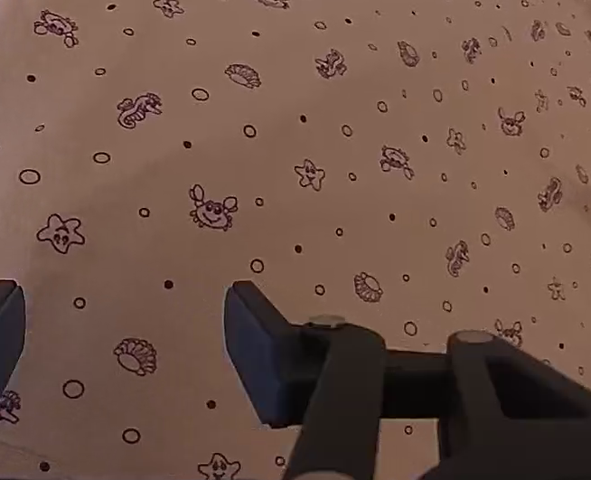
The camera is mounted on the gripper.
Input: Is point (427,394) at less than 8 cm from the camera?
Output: nope
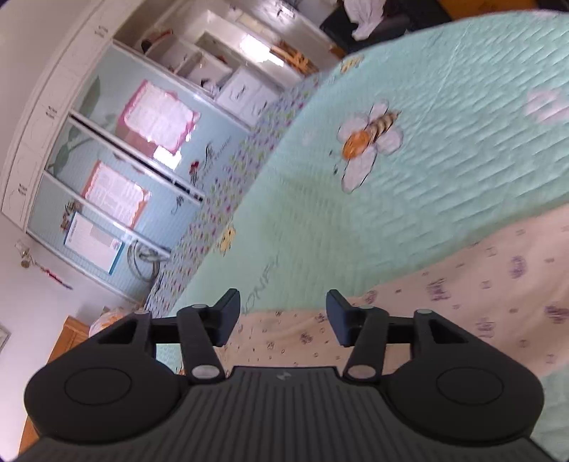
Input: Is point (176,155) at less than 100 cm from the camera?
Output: nope
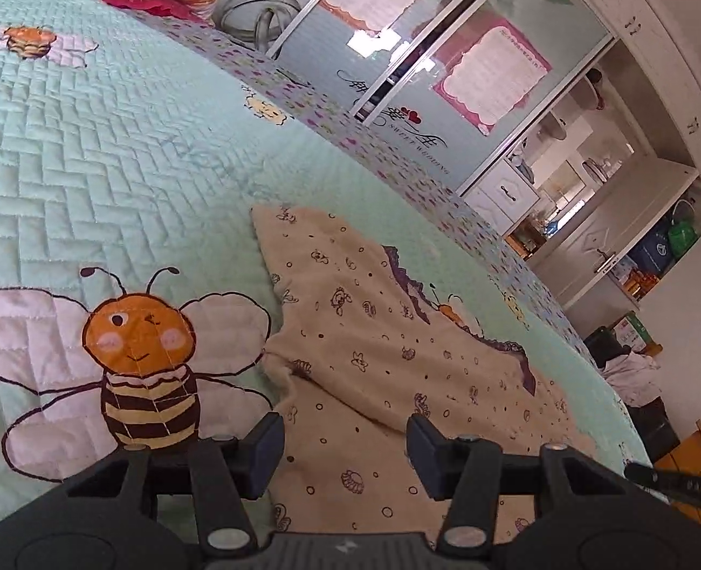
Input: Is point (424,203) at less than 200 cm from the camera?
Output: yep
